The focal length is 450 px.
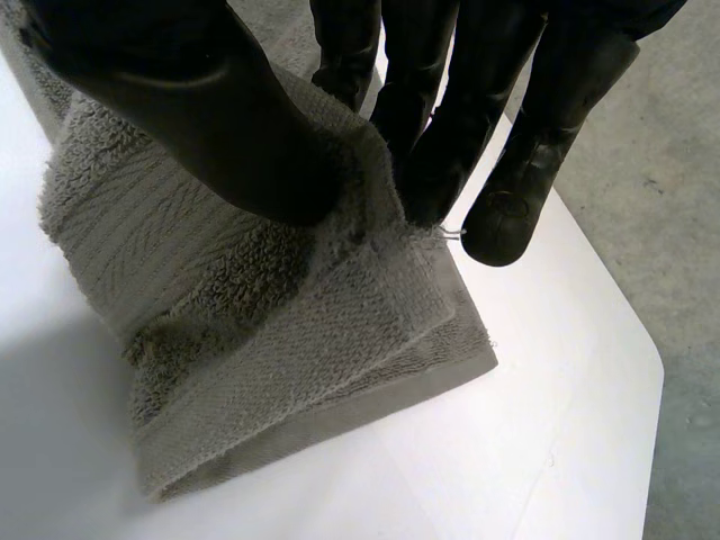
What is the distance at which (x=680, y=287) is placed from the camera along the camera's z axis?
0.605m

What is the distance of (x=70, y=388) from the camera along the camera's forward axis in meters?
0.164

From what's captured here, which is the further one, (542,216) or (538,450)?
(542,216)

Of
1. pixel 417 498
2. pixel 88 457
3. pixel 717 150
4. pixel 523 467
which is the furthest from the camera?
pixel 717 150

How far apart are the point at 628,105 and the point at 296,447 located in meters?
0.610

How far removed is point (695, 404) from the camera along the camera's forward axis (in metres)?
0.637

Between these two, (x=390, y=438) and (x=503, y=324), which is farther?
(x=503, y=324)

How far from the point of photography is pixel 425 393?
281mm

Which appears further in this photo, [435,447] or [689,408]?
[689,408]

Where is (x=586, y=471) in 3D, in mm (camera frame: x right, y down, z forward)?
(193, 172, 368)

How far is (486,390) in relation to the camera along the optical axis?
0.322 metres

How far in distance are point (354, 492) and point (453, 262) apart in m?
0.207

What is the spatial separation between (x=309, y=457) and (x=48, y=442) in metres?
0.107

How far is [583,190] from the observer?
63.9 cm

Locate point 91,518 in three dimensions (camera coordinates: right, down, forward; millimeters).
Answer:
(-90, 86, 150)

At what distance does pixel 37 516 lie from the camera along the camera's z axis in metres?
0.142

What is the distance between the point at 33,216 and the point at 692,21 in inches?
26.76

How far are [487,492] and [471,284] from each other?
0.163 meters

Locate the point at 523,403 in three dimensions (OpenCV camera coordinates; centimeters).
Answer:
(13.2, 10.8, 34.7)

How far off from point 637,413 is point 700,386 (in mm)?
220

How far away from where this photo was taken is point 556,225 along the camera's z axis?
0.590m

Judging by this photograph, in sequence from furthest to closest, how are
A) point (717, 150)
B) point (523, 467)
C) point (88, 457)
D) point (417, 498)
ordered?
point (717, 150) > point (523, 467) > point (417, 498) > point (88, 457)

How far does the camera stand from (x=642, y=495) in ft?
1.377
